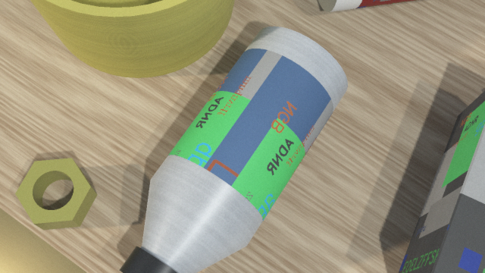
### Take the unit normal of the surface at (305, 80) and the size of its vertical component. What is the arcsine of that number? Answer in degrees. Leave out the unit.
68

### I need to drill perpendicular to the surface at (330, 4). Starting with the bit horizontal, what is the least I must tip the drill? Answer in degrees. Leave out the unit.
0

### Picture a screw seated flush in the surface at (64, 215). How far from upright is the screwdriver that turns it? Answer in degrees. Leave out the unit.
0

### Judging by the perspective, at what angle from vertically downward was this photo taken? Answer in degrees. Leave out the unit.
20

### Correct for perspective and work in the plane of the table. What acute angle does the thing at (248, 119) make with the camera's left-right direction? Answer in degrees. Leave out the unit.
57

